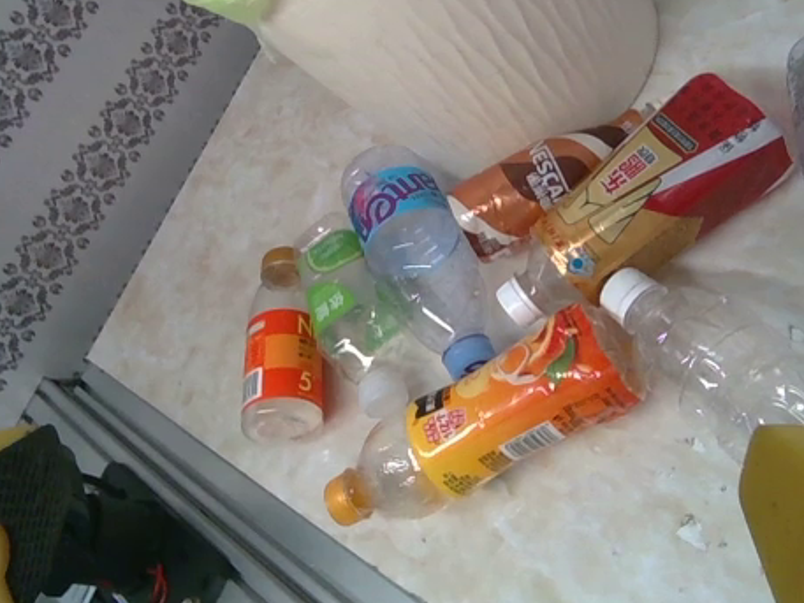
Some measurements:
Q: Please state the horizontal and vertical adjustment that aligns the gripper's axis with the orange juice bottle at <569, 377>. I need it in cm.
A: You'd move 8.8 centimeters right and 16.7 centimeters down.
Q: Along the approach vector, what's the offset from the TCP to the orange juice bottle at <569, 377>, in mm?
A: About 214 millimeters along the axis.
